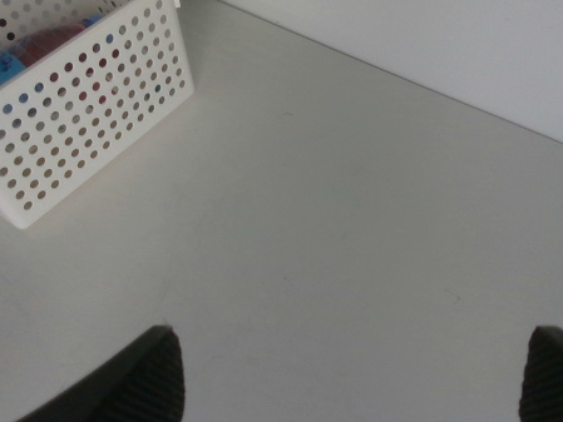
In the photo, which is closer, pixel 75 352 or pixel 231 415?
pixel 231 415

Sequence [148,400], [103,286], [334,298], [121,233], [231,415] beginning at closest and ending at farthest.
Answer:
[148,400] < [231,415] < [334,298] < [103,286] < [121,233]

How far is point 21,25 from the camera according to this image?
0.64 metres

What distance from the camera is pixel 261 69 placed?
679 mm

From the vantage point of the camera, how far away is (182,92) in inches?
25.35

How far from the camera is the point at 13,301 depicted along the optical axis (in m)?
0.52

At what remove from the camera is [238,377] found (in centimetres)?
44.6

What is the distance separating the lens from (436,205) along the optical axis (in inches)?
20.54

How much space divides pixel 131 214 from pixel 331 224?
0.644 ft

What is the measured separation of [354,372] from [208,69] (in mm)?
416

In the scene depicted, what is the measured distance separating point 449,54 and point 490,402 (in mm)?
349

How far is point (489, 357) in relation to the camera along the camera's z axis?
42.6cm

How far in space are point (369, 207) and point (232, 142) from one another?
0.558ft

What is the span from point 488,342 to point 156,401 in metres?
0.38

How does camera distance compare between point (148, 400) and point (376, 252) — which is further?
point (376, 252)

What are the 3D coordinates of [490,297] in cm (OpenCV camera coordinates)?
(17.2, 7.1, 45.7)

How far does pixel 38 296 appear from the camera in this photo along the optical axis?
1.704 feet

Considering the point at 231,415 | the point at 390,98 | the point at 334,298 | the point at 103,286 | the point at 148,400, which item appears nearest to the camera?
the point at 148,400

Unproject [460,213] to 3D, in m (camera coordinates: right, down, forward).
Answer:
(0.165, 0.002, 0.512)

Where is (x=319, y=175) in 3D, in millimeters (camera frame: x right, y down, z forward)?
(37, -35, 564)

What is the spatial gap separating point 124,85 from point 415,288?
33.7cm

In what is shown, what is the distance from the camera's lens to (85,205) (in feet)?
1.90

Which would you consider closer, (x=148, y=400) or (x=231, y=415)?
(x=148, y=400)
